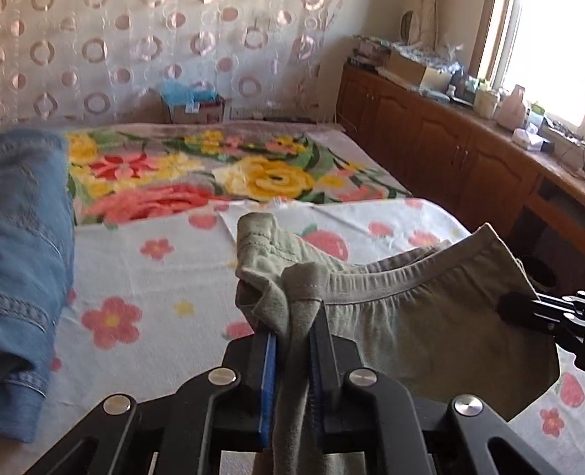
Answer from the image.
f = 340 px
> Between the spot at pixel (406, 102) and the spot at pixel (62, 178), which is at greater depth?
The spot at pixel (406, 102)
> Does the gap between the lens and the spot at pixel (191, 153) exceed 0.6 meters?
Yes
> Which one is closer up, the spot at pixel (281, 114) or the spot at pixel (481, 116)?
The spot at pixel (481, 116)
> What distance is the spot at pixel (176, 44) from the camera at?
1.61 meters
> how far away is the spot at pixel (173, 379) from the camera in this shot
0.23 meters
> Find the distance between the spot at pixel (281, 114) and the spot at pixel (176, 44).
0.81 meters
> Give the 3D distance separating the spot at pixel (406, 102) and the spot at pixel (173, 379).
1.81 meters
